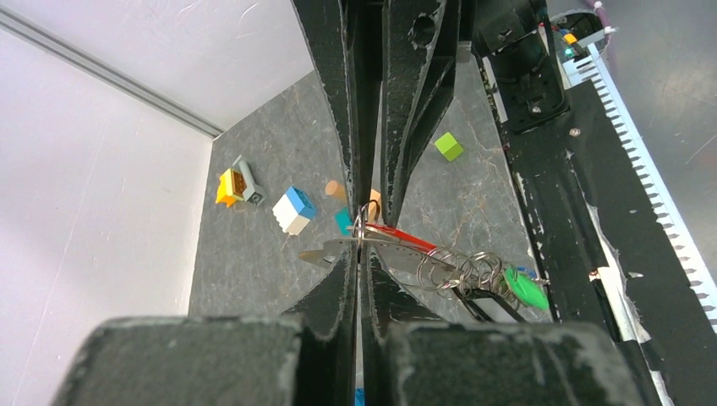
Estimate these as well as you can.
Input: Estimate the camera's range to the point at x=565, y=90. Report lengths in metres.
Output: 0.440 metres.
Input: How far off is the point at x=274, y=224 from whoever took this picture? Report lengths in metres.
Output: 0.699 metres or so.
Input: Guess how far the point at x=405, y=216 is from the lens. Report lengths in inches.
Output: It's about 20.6 inches away.
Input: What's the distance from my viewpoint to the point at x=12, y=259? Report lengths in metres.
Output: Roughly 0.605 metres.
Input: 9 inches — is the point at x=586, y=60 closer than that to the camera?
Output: No.
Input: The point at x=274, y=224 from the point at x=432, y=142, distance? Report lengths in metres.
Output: I get 0.341 metres.
